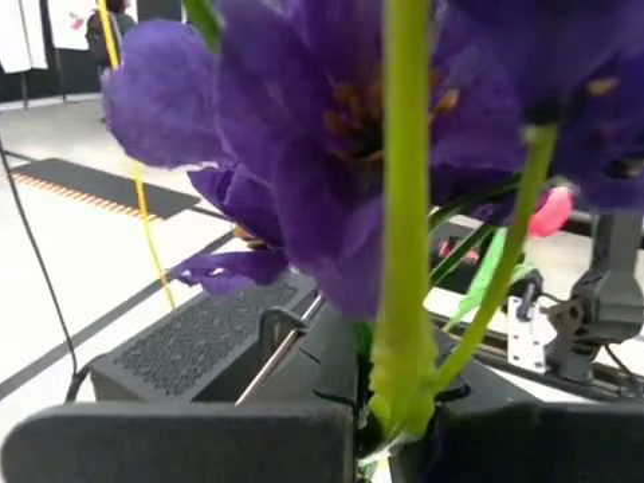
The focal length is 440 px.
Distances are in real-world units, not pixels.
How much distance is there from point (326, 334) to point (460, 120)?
4.4 centimetres

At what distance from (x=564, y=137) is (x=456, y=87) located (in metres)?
0.018

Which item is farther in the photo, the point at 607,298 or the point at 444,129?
the point at 607,298

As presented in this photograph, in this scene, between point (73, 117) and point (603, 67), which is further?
point (73, 117)

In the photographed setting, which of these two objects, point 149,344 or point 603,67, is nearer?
point 603,67

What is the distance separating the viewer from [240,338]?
1.038 m

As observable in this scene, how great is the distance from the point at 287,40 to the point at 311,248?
3.2 cm

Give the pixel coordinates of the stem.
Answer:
(408, 270)

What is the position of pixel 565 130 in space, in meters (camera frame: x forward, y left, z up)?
(0.065, -0.037, 0.017)

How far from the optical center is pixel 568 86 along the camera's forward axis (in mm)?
62

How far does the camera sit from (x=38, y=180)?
3326 millimetres

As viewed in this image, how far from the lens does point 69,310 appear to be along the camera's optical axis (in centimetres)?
201.0

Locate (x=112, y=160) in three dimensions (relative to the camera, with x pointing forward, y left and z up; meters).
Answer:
(3.898, 1.887, 0.728)

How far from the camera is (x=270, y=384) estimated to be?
6.4 cm

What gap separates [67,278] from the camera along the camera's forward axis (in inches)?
87.69

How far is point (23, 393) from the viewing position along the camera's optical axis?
1.567m

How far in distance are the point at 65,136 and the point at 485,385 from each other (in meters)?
5.124

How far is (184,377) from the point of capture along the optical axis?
0.921 meters
